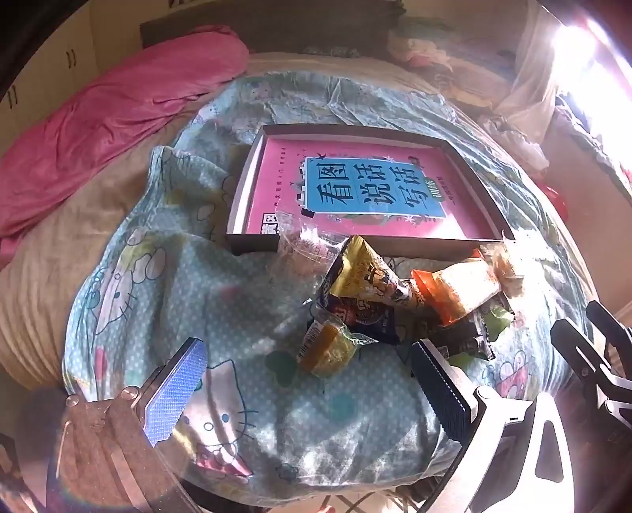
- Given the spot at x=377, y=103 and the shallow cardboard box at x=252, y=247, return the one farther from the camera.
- The spot at x=377, y=103 is further.
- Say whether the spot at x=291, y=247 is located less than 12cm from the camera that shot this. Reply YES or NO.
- NO.
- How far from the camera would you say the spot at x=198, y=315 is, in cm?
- Around 17.9cm.
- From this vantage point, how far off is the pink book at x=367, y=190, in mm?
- The pink book at x=367, y=190 sits about 274mm away.
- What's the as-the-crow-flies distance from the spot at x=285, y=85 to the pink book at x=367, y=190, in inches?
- My estimate is 18.4in.
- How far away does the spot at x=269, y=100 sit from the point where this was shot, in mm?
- Estimated at 466mm.
